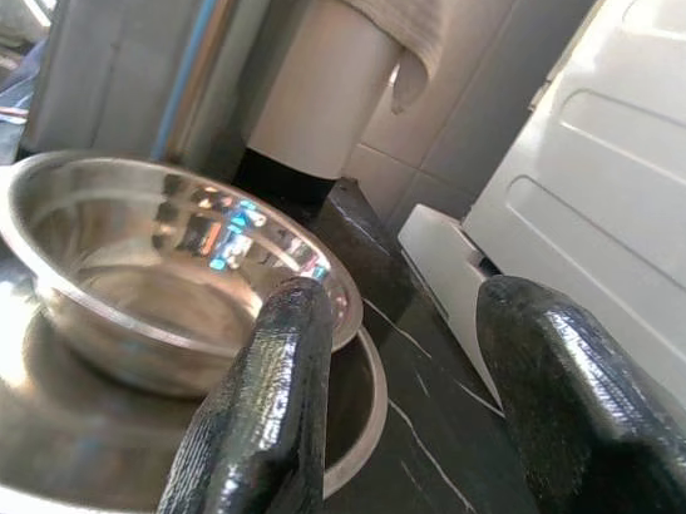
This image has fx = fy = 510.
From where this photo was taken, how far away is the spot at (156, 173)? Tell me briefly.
Approximately 26 cm.
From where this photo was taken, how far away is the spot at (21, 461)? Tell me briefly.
Approximately 15 cm.
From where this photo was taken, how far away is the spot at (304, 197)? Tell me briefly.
Approximately 51 cm.
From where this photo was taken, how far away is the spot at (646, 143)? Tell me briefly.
Approximately 35 cm.
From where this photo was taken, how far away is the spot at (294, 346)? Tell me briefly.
Approximately 7 cm.
